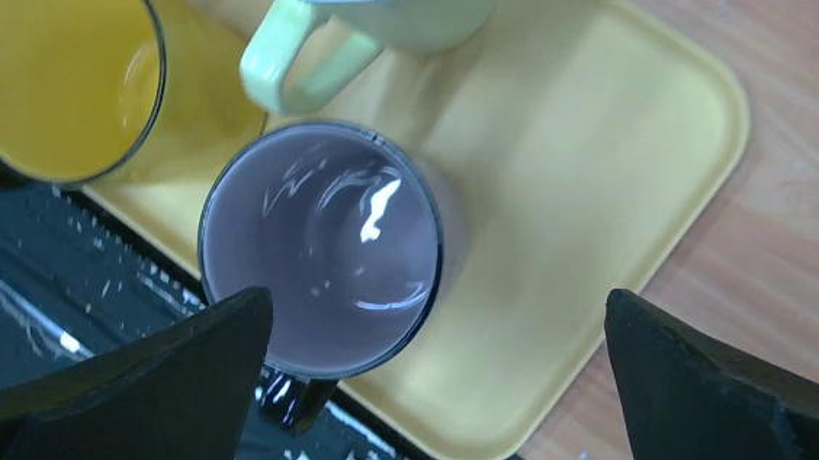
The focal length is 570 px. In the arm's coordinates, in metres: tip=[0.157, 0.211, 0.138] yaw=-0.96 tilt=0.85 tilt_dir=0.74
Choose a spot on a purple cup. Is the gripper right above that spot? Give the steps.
Purple cup: at (321, 215)
Going straight down, the gripper lands at: (483, 263)
Offset right in the image ≈ -0.072 m
Offset up in the image ≈ 0.022 m
Image right, in the arm's axes = (cos(yaw), sin(yaw)) = (cos(-0.96), sin(-0.96)) = (0.574, -0.819)
Image up, in the arm's axes = (-sin(yaw), cos(yaw)) = (0.819, 0.574)
Move = offset right · image right + offset up · image up = -0.072 · (0.574, -0.819) + 0.022 · (0.819, 0.574) = (-0.023, 0.072) m
Target = tip + move = (0.157, 0.211) + (-0.023, 0.072) = (0.134, 0.283) m
Distance to move = √((-0.023)² + 0.072²) = 0.076 m
Lined up (within 0.02 m)? 0.076 ≥ 0.02, so no
